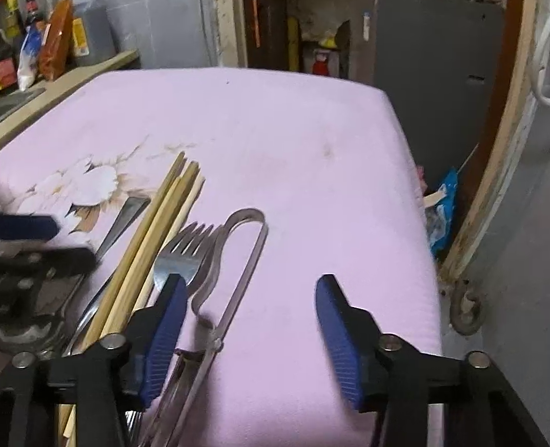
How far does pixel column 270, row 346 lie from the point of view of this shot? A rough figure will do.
Somewhere near 5 in.
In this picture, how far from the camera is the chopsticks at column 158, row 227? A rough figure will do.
I'd estimate 8 in.
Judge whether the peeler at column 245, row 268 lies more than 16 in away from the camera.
no
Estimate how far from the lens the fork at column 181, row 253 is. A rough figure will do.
I'd estimate 7 in.
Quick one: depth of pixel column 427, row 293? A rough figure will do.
Around 6 in.
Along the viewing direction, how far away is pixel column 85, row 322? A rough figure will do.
The camera is 6 in from pixel column 85, row 322.
